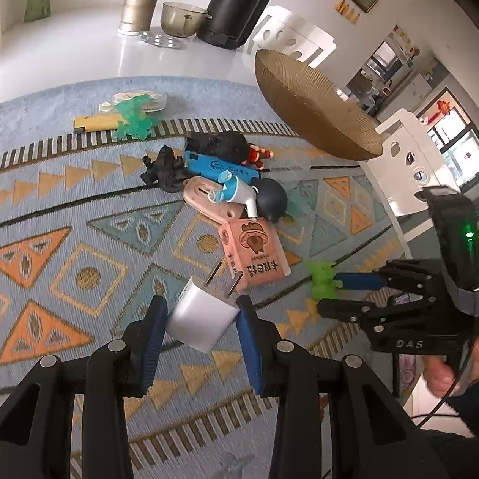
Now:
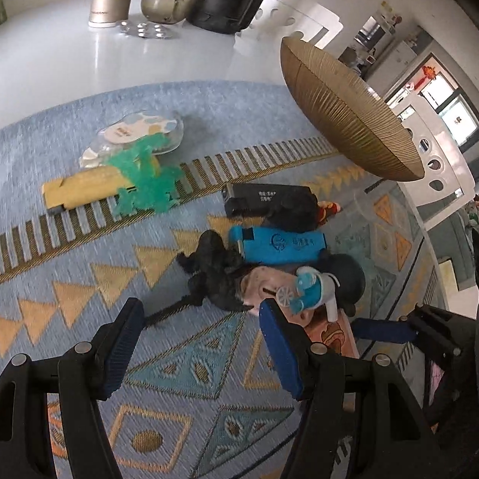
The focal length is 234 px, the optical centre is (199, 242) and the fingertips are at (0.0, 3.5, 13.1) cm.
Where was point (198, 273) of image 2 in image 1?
[153, 168]
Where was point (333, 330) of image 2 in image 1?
[254, 228]
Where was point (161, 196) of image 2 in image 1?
[143, 130]
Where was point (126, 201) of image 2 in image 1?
[121, 130]
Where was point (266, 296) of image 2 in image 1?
[200, 193]
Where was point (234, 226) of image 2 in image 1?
[185, 152]
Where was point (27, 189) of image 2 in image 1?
[62, 122]
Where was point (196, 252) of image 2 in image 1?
[156, 159]
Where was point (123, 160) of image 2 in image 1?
[123, 105]
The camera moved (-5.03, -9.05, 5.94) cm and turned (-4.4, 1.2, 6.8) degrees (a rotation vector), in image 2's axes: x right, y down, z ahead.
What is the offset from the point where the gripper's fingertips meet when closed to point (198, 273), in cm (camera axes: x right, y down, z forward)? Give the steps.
In image 1: (153, 168)
Lens distortion: small
Corrected for the turn = (153, 168) rotated by (4.4, -1.2, -6.8) degrees = (137, 154)
Shift in y = 154 - 273 = -119 px
Pixels from centre = 154 - 242 = -88 px
Depth = (focal length · move down - pixels from centre · move ahead) / shift = (234 · (-9.05) - (-88) · 5.94) / (-119) = (-2117.7 - (-522.72)) / (-119) = -1594.98 / (-119) = 13.4 cm
Right of the camera = (x - centre x) · depth / focal length = (198 - 199) · 13.4 / 234 = -0.1 cm
Down from the camera = (y - centre y) · depth / focal length = (273 - 242) · 13.4 / 234 = 1.8 cm
From the fingertips = (right, down, depth) - fingertips = (-0.1, 1.8, 13.4) - (0.0, 3.5, 13.1) = (-0.1, -1.7, 0.3) cm
Between the fingers? maybe
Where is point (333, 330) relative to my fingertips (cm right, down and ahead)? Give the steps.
In image 1: (254, 228)
Lens distortion: too large to triangulate
Depth ≈ 13.0 cm
Right of the camera ≈ 9.0 cm
Down from the camera ≈ 5.9 cm
From the fingertips = (right, down, depth) - fingertips = (9.0, 5.9, 13.0) - (0.0, 3.5, 13.1) = (9.0, 2.4, -0.1) cm
Between the fingers? no
